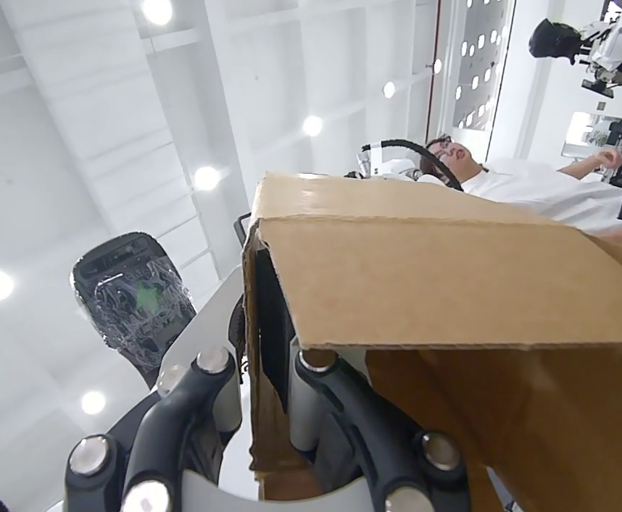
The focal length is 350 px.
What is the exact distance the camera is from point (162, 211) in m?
3.667

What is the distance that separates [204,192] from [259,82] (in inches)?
67.88

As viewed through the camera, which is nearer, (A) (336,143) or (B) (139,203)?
(B) (139,203)

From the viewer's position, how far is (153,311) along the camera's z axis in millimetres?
488

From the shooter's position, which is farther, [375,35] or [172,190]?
[375,35]

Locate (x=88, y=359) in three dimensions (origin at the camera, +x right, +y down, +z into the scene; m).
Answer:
(-2.407, 1.121, 3.505)

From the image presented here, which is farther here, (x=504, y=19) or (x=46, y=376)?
(x=504, y=19)

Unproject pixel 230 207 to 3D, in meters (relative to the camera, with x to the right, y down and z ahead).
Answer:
(-1.121, -0.633, 4.659)

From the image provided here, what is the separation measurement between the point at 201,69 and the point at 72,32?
59.90 inches

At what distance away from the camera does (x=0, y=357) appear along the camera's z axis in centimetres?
290.3

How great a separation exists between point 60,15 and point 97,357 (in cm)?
319.3

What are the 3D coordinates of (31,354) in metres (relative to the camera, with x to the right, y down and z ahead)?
(-2.710, 0.953, 3.080)

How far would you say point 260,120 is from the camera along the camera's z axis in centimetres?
489.9

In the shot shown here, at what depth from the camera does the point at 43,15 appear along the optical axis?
8.174ft

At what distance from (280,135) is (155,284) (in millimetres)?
5075

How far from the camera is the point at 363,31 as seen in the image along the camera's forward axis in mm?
5969

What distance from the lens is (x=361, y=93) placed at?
6399mm

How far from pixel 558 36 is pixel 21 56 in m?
3.707

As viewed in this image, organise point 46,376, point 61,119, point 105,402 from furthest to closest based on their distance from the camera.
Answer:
point 105,402, point 46,376, point 61,119

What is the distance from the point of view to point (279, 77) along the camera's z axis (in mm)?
4967

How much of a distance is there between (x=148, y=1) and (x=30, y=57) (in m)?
1.491

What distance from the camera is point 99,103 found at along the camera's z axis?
2955mm

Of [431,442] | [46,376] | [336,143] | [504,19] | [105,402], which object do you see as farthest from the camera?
[504,19]
